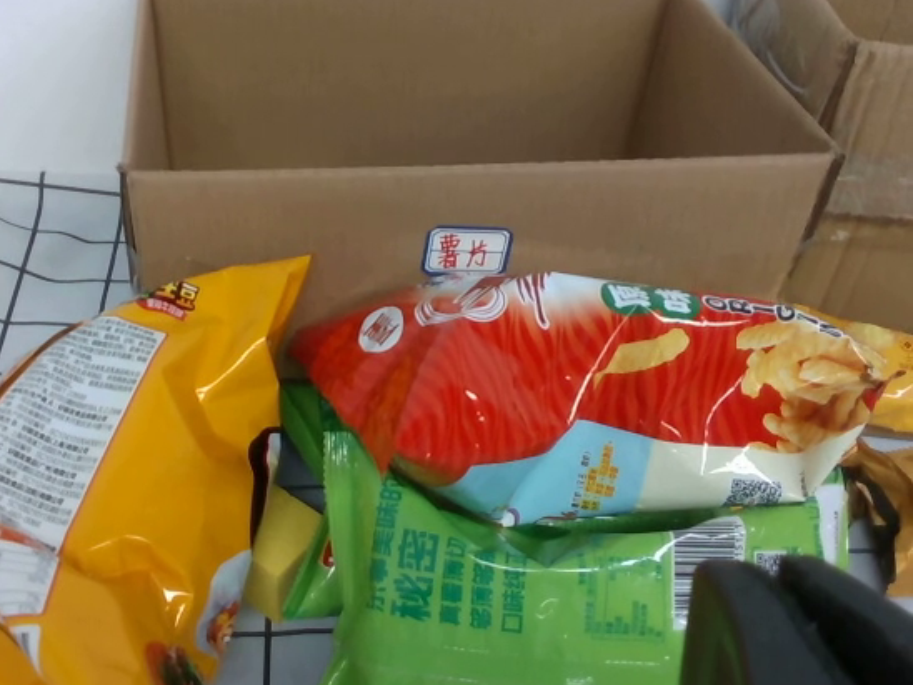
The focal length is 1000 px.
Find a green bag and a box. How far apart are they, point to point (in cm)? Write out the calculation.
Green bag: pixel (500, 645), depth ≈ 33.3 cm
Box: pixel (582, 122), depth ≈ 63.8 cm
Difference in the image plane ≈ 26.5 cm
Depth difference = 63.8 − 33.3 = 30.5 cm
Straight-line distance = √(difference in the image plane² + depth difference²) = √(26.5² + 30.5²) = 40.4 cm
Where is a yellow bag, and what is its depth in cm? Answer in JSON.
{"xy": [74, 564], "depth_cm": 32.4}
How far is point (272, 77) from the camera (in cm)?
59.5
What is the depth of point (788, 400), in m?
0.35
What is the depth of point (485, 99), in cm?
62.0
